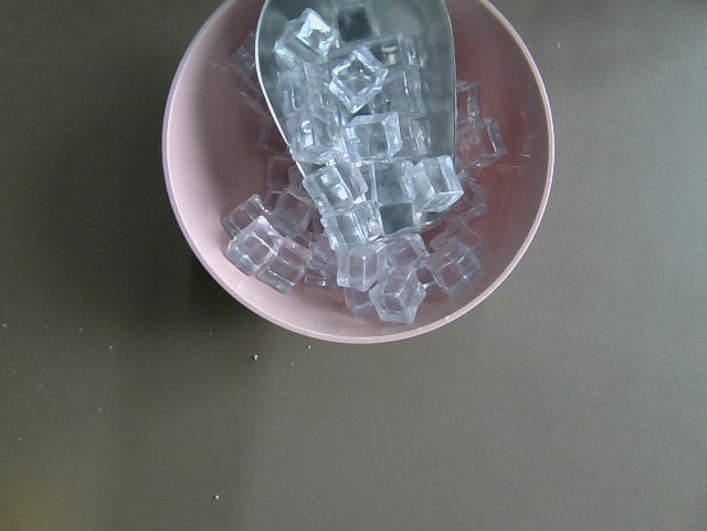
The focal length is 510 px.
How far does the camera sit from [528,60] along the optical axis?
10.41 inches

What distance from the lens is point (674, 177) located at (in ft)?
1.20

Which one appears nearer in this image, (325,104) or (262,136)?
(325,104)

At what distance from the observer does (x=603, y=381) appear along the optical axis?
0.36 m

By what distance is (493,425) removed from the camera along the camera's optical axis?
36.0 centimetres

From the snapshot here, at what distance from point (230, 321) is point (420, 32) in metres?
0.22

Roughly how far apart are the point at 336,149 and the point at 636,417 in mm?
288

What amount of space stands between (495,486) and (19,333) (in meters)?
0.34

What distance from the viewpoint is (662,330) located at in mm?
365

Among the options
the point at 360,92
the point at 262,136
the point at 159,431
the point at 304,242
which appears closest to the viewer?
the point at 360,92

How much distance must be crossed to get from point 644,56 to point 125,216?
0.38m

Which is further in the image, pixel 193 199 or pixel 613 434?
pixel 613 434

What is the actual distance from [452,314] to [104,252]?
24.0cm

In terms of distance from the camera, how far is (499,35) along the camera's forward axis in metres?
0.27

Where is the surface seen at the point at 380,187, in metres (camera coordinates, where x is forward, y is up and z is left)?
(0.268, 0.040, -0.013)

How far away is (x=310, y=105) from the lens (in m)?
0.26

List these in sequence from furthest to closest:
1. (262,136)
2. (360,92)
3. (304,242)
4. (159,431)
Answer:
1. (159,431)
2. (262,136)
3. (304,242)
4. (360,92)

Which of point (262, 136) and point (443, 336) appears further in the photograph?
point (443, 336)

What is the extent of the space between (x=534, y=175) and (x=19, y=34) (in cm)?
35.0

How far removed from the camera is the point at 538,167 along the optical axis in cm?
27.4

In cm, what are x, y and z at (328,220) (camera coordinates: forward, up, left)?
(27.4, 2.3, 1.4)

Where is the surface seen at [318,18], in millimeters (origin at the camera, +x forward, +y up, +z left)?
(259, 124, 18)

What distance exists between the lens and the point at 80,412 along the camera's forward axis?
1.141 feet
